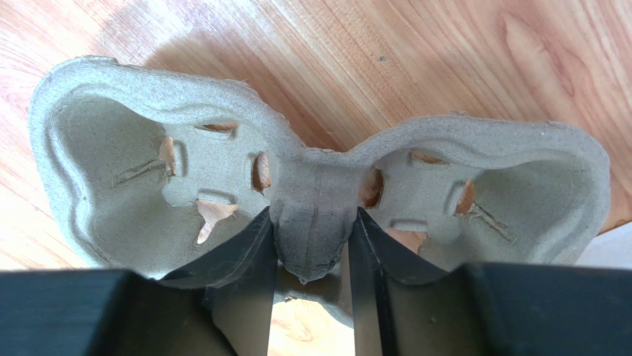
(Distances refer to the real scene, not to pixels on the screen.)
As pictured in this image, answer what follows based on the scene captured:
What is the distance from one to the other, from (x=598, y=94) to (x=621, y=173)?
0.04m

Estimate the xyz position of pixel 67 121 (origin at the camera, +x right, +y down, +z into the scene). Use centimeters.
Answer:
(-8.4, -1.9, 10.9)

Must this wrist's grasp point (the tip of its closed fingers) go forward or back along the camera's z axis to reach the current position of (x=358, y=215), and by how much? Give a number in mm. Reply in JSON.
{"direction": "back", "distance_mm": 25}

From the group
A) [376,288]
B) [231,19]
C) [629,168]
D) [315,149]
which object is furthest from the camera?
[629,168]

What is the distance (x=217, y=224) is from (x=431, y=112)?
0.12 m

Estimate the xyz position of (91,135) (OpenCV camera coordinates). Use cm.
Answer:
(-8.3, -1.5, 11.8)

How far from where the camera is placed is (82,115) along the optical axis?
0.364 feet

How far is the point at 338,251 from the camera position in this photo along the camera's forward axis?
12.2cm

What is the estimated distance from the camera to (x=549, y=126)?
0.10 metres

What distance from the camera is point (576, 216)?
116 millimetres

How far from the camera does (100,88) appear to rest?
10.0 centimetres

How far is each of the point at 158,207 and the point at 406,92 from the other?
5.16 inches

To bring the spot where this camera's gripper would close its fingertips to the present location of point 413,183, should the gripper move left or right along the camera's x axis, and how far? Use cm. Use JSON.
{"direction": "right", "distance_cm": 4.8}

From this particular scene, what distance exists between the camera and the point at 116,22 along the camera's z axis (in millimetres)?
132

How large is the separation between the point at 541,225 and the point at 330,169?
0.295ft

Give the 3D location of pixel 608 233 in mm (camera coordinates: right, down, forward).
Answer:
(154, 29, 164)

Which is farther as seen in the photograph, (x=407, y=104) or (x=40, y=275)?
(x=407, y=104)

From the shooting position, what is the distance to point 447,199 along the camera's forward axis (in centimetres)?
15.4

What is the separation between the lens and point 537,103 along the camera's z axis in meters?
0.14

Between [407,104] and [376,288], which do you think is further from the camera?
[407,104]

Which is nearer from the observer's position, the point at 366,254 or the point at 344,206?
the point at 366,254

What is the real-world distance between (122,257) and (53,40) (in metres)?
0.10

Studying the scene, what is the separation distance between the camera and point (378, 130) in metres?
0.15

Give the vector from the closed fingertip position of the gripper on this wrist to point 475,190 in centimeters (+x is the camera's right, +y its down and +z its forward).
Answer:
(8.0, -1.1, 0.4)

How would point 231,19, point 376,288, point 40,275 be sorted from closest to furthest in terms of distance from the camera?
1. point 40,275
2. point 376,288
3. point 231,19

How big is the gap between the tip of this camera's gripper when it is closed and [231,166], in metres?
0.04
